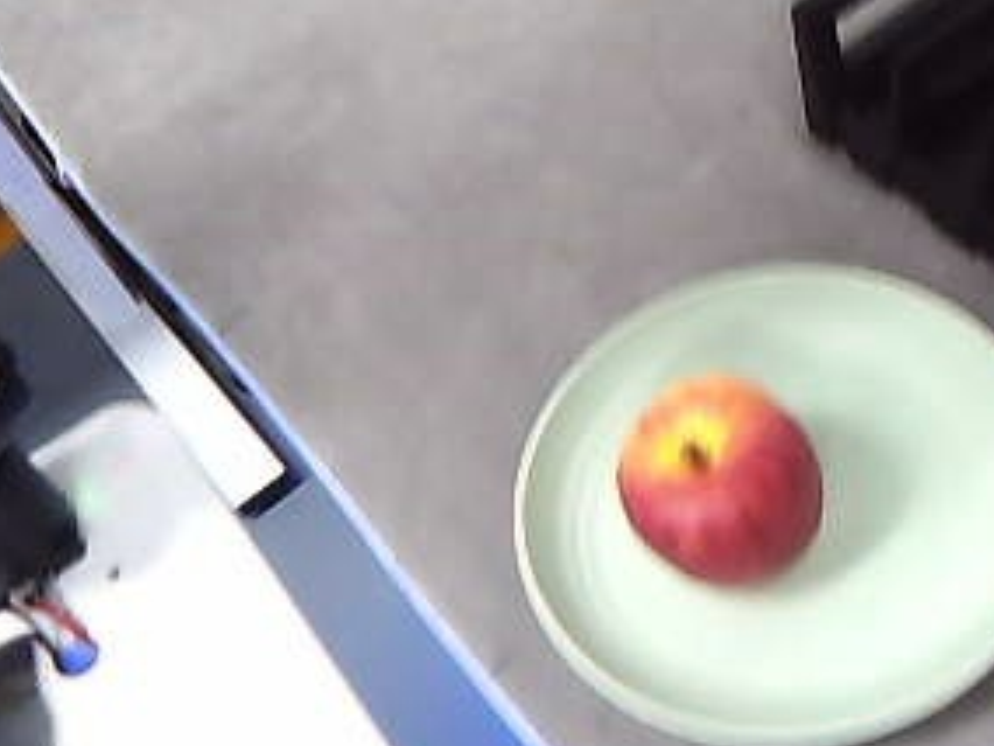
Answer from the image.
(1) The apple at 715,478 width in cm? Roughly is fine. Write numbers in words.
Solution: Seven centimetres
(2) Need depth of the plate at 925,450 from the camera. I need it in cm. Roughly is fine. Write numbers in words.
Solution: Sixty centimetres
